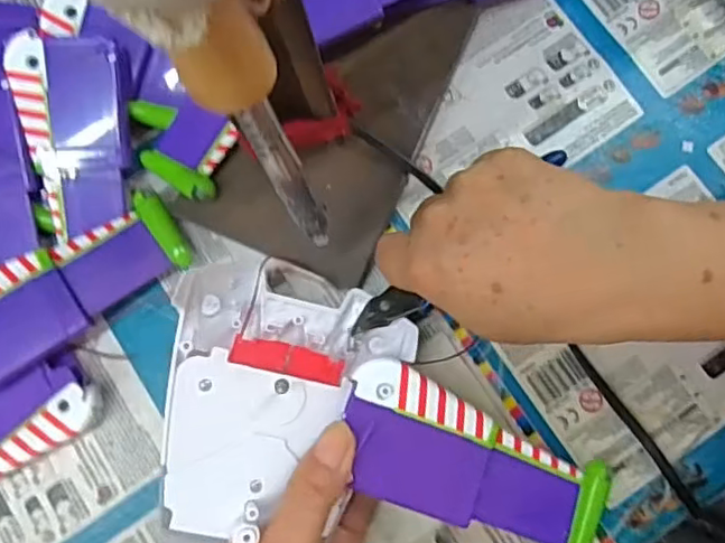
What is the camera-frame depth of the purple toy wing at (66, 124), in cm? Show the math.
Edges: (31, 29), (91, 230)
Actual size parallel to the image plane ~ 10.4 cm
Size in the image = sqrt((91 - 31)**2 + (230 - 29)**2) = 210 px
Focal length ~ 680 px
Distance from the camera = focal length * actual size / size in the image = 680 * 10.4 / 210 = 33.7 cm
